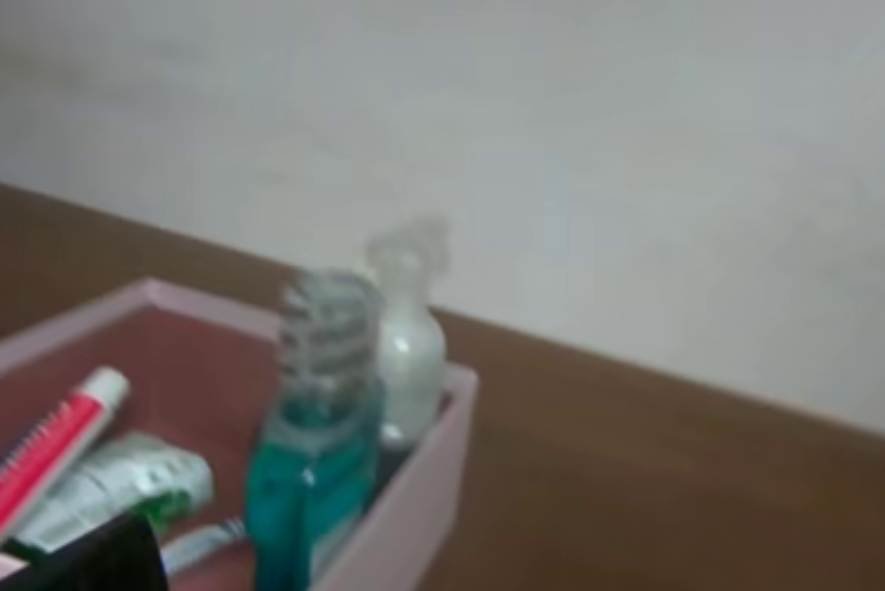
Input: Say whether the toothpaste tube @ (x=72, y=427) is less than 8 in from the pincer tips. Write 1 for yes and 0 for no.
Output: 0
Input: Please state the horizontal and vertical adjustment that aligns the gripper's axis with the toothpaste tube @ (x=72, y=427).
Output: left by 8.3 in; down by 5.4 in
